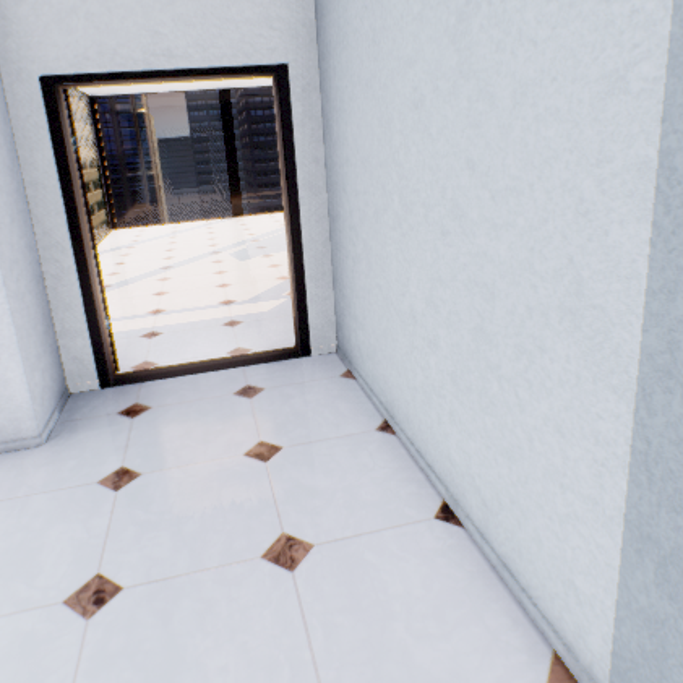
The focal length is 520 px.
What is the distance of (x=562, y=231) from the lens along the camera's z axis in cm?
138

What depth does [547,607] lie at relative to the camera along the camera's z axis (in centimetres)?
182

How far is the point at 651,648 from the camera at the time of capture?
54.8 inches

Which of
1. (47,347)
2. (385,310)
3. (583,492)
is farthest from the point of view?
(47,347)

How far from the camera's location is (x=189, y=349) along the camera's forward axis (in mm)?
4336

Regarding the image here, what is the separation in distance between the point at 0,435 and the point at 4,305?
0.78 meters

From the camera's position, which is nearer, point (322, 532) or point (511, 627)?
point (511, 627)

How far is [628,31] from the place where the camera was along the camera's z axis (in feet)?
3.49

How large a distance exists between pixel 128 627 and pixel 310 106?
310cm

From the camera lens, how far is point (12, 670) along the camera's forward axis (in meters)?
1.77

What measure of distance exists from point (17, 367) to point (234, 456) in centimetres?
133

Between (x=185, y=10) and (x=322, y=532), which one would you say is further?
(x=185, y=10)

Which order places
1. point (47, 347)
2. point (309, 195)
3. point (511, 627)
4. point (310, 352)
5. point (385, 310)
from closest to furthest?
point (511, 627) < point (385, 310) < point (47, 347) < point (309, 195) < point (310, 352)

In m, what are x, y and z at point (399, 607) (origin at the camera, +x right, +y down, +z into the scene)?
(0.19, 0.92, 1.96)

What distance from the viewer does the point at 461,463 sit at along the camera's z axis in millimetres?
2255

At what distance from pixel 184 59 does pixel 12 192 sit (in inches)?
53.4

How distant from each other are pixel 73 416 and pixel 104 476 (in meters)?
0.83

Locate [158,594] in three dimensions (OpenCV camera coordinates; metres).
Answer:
(-0.70, 0.94, 2.03)

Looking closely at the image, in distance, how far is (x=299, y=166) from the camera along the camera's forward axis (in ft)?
11.7

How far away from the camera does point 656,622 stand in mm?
1358

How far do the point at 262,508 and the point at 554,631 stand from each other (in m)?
1.24

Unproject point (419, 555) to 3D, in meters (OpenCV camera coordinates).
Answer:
(0.29, 0.82, 2.17)

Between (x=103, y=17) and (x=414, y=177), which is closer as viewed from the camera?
(x=414, y=177)
